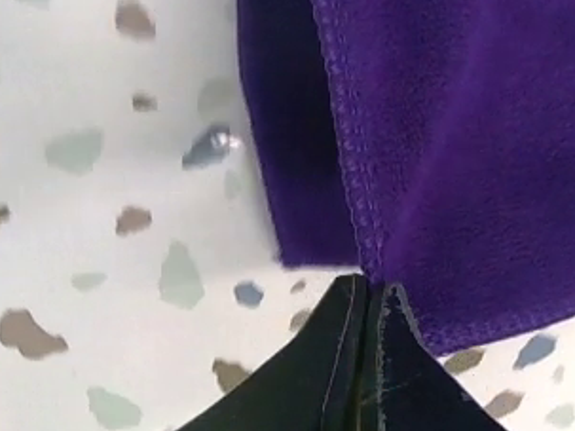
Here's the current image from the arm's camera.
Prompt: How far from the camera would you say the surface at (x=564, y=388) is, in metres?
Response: 0.29 m

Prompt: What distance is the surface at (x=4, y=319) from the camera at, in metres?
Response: 0.22 m

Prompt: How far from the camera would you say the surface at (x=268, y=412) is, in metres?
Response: 0.08 m

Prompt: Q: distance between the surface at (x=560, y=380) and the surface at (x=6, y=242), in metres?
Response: 0.21 m

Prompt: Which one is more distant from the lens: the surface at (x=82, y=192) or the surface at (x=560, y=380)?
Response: the surface at (x=560, y=380)

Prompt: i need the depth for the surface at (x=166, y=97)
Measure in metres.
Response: 0.21 m

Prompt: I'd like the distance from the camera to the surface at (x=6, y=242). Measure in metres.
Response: 0.21 m

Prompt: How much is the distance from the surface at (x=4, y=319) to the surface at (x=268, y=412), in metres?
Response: 0.15 m

